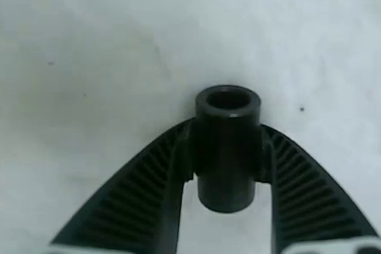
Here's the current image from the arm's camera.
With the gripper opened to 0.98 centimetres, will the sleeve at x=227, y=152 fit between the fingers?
No
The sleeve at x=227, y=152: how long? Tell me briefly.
About 4.2 centimetres, I think.
